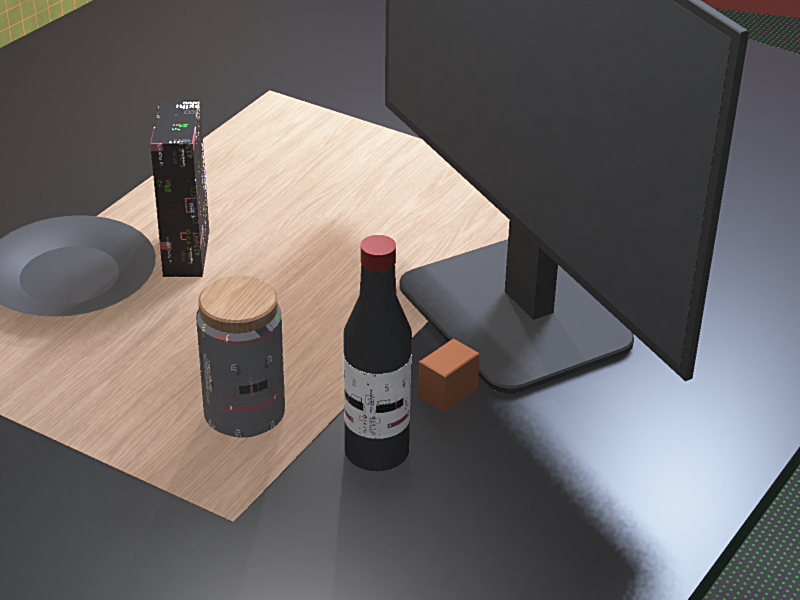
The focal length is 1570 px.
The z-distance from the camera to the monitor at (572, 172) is 1.43 m.
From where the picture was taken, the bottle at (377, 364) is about 1.36 m away.
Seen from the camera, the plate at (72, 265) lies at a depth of 1.68 m.
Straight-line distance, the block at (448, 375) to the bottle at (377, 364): 0.13 m.
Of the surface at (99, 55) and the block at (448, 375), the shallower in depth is the block at (448, 375).
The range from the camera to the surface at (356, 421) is 1.41 m.
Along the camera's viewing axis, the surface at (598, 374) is 1.55 m out.
